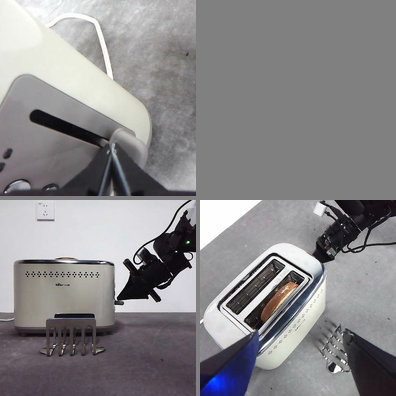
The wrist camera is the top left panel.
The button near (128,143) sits 19 millimeters from the gripper's fingertips.
